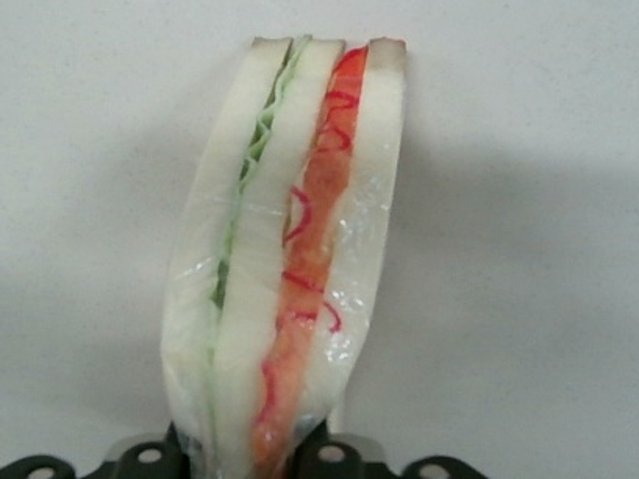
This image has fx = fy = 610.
Prompt: Given the spot at (352, 253) and the spot at (211, 3), return the one farther from the camera.
Response: spot at (211, 3)

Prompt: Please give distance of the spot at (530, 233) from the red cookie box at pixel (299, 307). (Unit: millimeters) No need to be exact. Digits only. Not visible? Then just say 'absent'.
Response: absent

Prompt: Give the pixel coordinates of a sandwich. Not visible? Then just say 'absent'.
Response: (286, 284)

